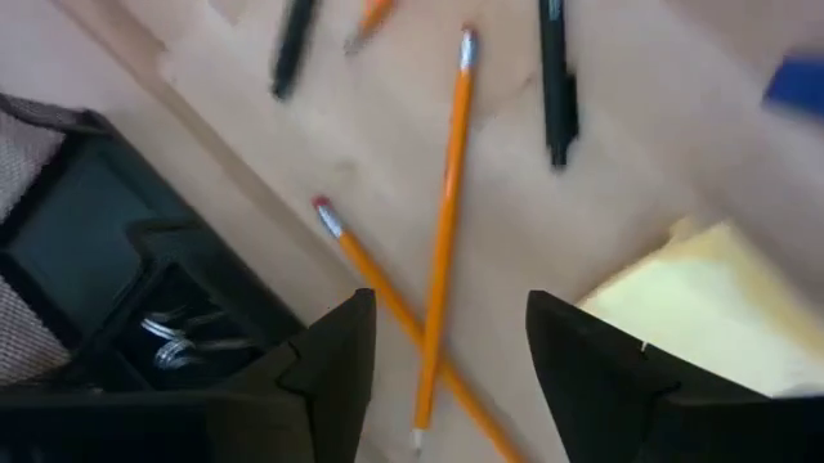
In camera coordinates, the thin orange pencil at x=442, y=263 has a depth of 204 mm.
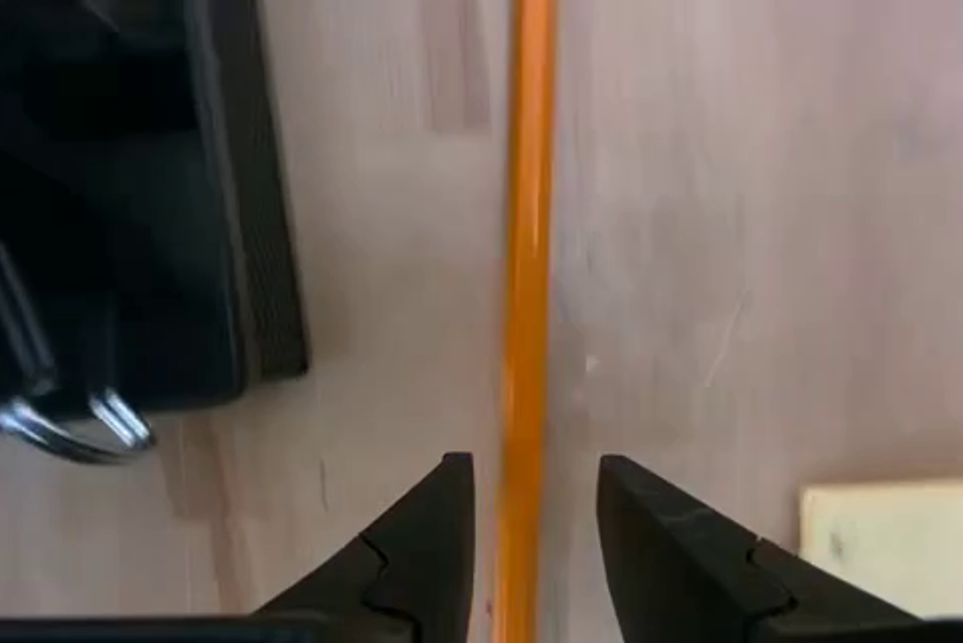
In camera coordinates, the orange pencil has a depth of 124 mm.
